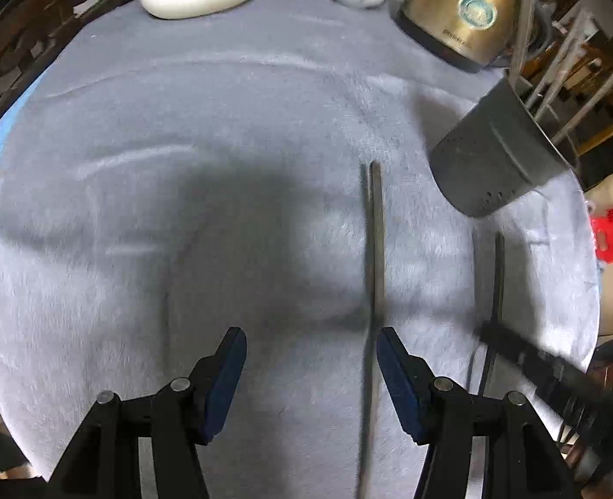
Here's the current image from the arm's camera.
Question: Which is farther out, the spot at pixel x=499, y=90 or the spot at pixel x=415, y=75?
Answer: Farther: the spot at pixel x=415, y=75

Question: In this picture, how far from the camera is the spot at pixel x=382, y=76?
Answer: Around 21.5 centimeters.

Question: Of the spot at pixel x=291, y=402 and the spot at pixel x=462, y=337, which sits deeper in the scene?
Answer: The spot at pixel x=462, y=337, I'd say.

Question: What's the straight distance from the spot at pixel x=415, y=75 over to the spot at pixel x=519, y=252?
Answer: I'd say 21.2 centimeters.

